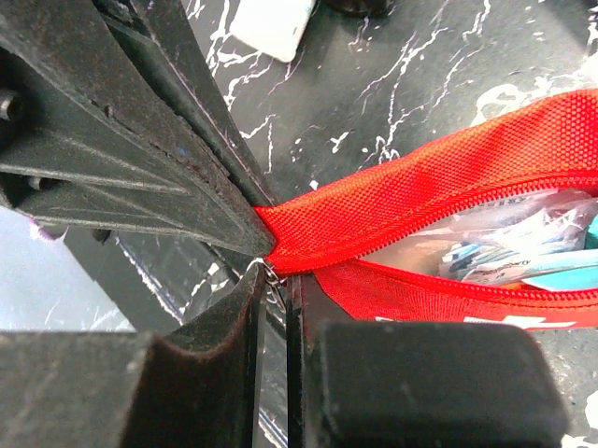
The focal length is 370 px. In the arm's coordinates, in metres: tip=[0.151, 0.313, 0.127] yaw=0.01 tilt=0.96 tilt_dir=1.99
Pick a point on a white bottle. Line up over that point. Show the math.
White bottle: pixel (271, 25)
Going straight down, the gripper lands at: (364, 248)
Error right in the picture ≈ -0.047 m
Error up in the picture ≈ 0.138 m
Picture right, in the arm's axes = (cos(yaw), sin(yaw)) = (cos(0.01), sin(0.01)) = (1.000, 0.010)
Picture up, in the arm's axes = (-sin(yaw), cos(yaw)) = (-0.010, 1.000)
Move = error right × picture right + error up × picture up = -0.047 × (1.000, 0.010) + 0.138 × (-0.010, 1.000) = (-0.048, 0.138) m
New position = tip + move = (0.151, 0.313) + (-0.048, 0.138) = (0.103, 0.451) m
Length of the move = √((-0.048)² + 0.138²) = 0.146 m
Lined up before moving (within 0.02 m)? 0.146 ≥ 0.02, so no
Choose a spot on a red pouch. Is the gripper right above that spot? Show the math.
Red pouch: pixel (540, 147)
Going straight down, the gripper lands at: (364, 248)
Error right in the picture ≈ 0.088 m
Error up in the picture ≈ 0.042 m
Picture right, in the arm's axes = (cos(yaw), sin(yaw)) = (cos(0.01), sin(0.01)) = (1.000, 0.010)
Picture up, in the arm's axes = (-sin(yaw), cos(yaw)) = (-0.010, 1.000)
Move = error right × picture right + error up × picture up = 0.088 × (1.000, 0.010) + 0.042 × (-0.010, 1.000) = (0.088, 0.043) m
New position = tip + move = (0.151, 0.313) + (0.088, 0.043) = (0.239, 0.356) m
Length of the move = √(0.088² + 0.043²) = 0.098 m
Lined up (within 0.02 m)? 0.098 ≥ 0.02, so no
